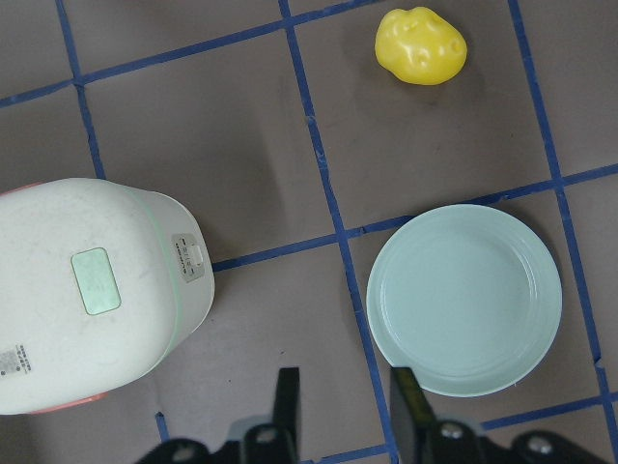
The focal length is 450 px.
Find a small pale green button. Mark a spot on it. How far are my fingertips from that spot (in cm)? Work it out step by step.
Where the fingertips would meet: pixel (344, 393), depth: about 16.0 cm
Small pale green button: pixel (91, 265), depth: about 31.7 cm
Ahead = object depth - fingertip depth = 31.7 - 16.0 = 15.7 cm
Right of the fingertips: about -16.7 cm
Down from the fingertips: about -3.4 cm
Straight-line distance = sqrt(ahead^2 + right^2 + down^2) = sqrt(15.7^2 + (-16.7)^2 + (-3.4)^2) = 23.2 cm
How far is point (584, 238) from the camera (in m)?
0.484
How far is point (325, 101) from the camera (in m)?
0.493
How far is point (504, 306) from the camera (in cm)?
48.3
